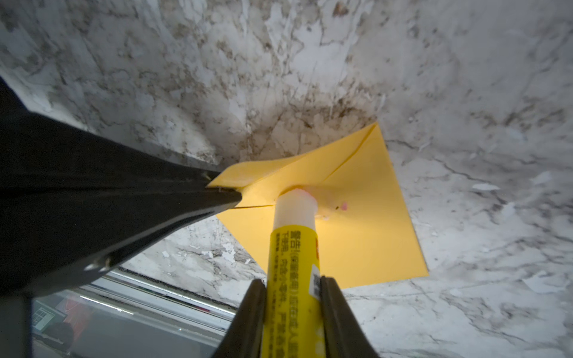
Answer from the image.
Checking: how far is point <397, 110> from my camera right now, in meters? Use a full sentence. In this image, the depth of point <397, 110> is roughly 0.089 m.
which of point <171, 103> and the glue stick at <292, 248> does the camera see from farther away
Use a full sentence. Between point <171, 103> and the glue stick at <292, 248>, the object deeper in the scene is point <171, 103>.
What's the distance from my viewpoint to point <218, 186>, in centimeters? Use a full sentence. The camera is separated from point <218, 186> by 9.6 cm.
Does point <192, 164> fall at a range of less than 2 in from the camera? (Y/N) N
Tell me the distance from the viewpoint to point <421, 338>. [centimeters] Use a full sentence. Point <421, 338> lies at roughly 18.0 cm from the camera.
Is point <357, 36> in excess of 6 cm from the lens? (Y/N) Y
